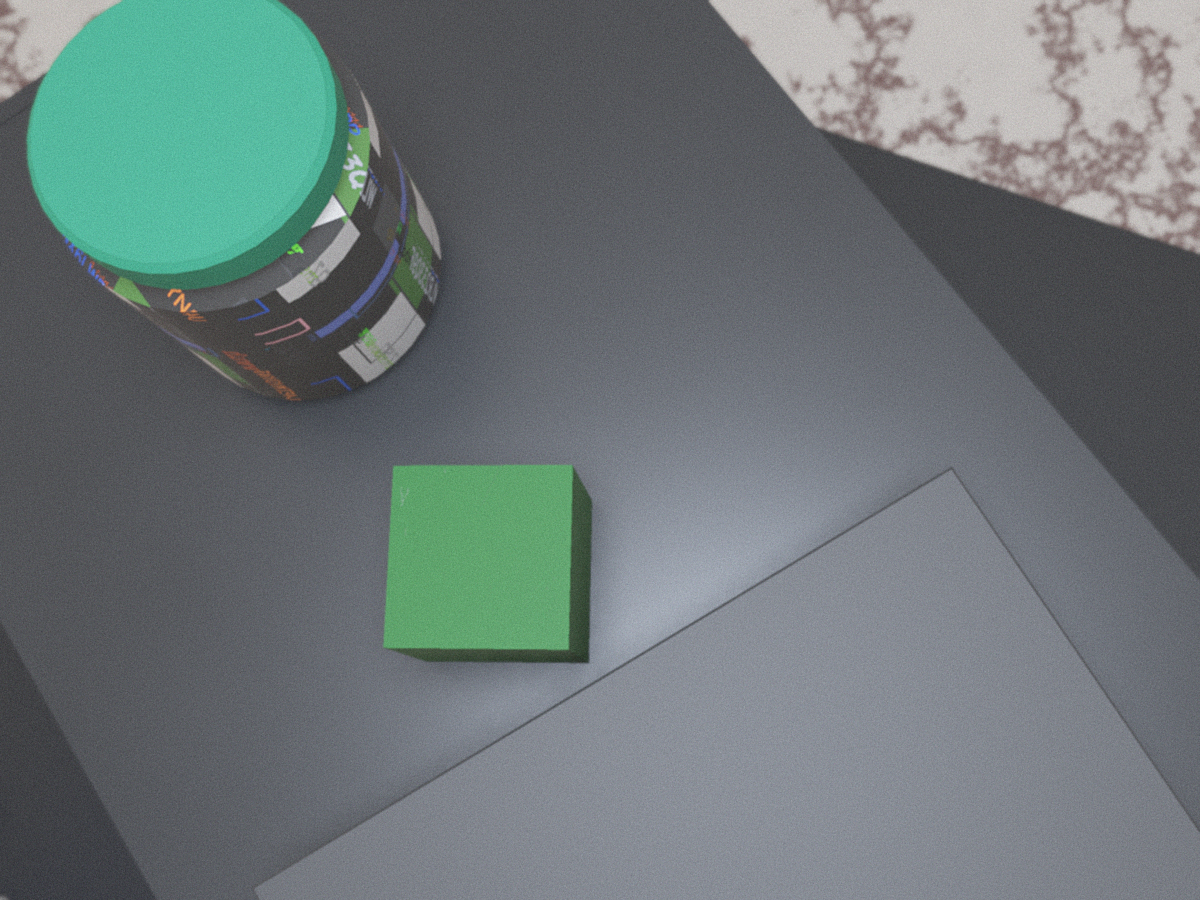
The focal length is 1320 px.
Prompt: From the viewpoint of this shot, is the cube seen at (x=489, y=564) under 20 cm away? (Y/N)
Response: N

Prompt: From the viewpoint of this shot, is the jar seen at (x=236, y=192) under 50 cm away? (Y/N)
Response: Y

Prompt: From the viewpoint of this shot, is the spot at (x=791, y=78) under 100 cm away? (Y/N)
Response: N

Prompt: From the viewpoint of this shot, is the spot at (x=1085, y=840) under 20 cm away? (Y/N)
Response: N

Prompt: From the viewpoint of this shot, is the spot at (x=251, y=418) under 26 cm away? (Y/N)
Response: N

